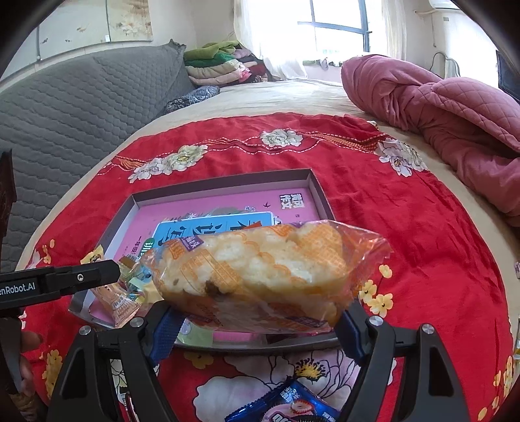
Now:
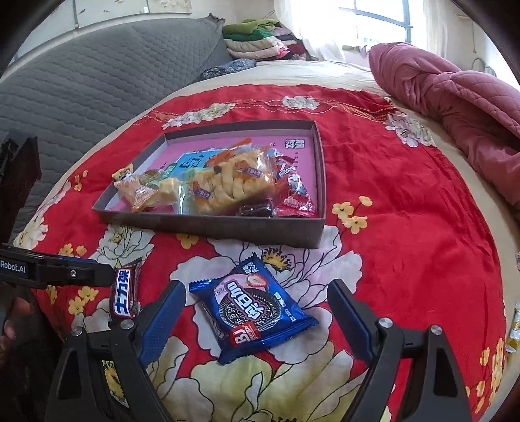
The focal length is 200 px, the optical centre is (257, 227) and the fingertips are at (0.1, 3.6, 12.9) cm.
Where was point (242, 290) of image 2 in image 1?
[289, 419]
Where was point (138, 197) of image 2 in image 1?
[120, 314]
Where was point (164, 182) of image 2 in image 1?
[149, 288]
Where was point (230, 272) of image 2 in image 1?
[265, 396]
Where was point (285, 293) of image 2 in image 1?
[330, 408]
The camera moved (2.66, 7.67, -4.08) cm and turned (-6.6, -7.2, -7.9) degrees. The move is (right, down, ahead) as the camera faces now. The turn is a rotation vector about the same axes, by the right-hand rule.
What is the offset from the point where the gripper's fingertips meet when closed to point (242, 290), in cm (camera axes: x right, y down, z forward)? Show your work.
Same point in image 1: (289, 419)
Lens distortion: too large to triangulate
Estimated depth ≈ 13.9 cm
Right of the camera = (x - centre x) · depth / focal length = (242 - 257) · 13.9 / 200 = -1.0 cm
Down from the camera = (y - centre y) · depth / focal length = (290 - 227) · 13.9 / 200 = 4.4 cm
From the fingertips = (right, down, depth) - fingertips = (-1.0, 4.4, 13.9) - (0.1, 3.6, 12.9) = (-1.1, 0.8, 1.0) cm
Between the fingers? maybe
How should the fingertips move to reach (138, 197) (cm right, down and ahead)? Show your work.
Same point in image 1: (120, 314)
Lens distortion: too large to triangulate
Estimated depth ≈ 18.9 cm
Right of the camera ≈ -13.0 cm
Down from the camera ≈ -3.2 cm
From the fingertips = (right, down, depth) - fingertips = (-13.0, -3.2, 18.9) - (0.1, 3.6, 12.9) = (-13.1, -6.8, 6.0) cm
Between the fingers? no
